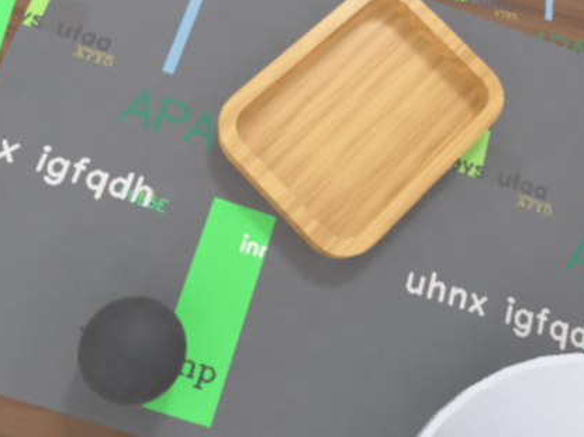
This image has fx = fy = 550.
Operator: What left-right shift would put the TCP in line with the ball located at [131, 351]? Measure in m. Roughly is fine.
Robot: I'd say 0.06 metres left.
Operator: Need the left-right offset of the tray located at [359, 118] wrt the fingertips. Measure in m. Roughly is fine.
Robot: Around 0.04 metres right.
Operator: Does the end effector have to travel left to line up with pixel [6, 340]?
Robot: yes
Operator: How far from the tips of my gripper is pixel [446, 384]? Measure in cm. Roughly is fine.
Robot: The gap is 20 centimetres.
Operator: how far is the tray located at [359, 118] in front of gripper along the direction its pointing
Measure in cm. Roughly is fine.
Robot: Roughly 20 centimetres.
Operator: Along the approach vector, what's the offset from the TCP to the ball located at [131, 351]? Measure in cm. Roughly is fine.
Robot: Around 10 centimetres forward.
